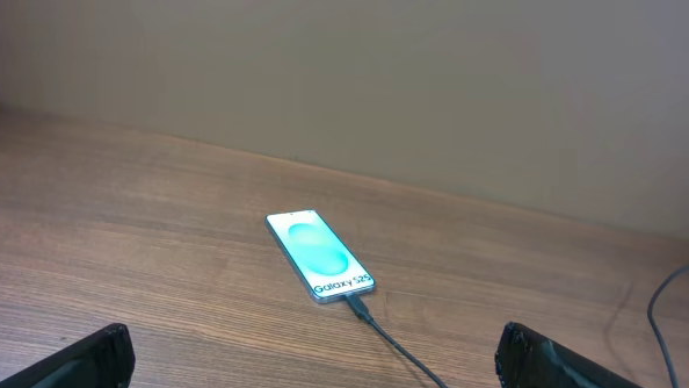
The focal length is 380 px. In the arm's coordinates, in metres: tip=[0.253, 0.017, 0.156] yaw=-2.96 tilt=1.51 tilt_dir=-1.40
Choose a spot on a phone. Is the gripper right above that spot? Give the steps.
Phone: at (330, 268)
Going straight down, the gripper lands: below the image
Gap right in the image ≈ 0.044 m
Gap up in the image ≈ 0.243 m
Image right, in the arm's axes = (cos(yaw), sin(yaw)) = (cos(-2.96), sin(-2.96)) = (-0.984, -0.181)
Image up, in the arm's axes = (-sin(yaw), cos(yaw)) = (0.181, -0.984)
Move = gap right × image right + gap up × image up = 0.044 × (-0.984, -0.181) + 0.243 × (0.181, -0.984) = (0.001, -0.247) m
New position = tip + move = (0.253, 0.017) + (0.001, -0.247) = (0.254, -0.230) m
Length of the move = √(0.001² + (-0.247)²) = 0.247 m
Lined up (within 0.02 m)? 0.247 ≥ 0.02, so no
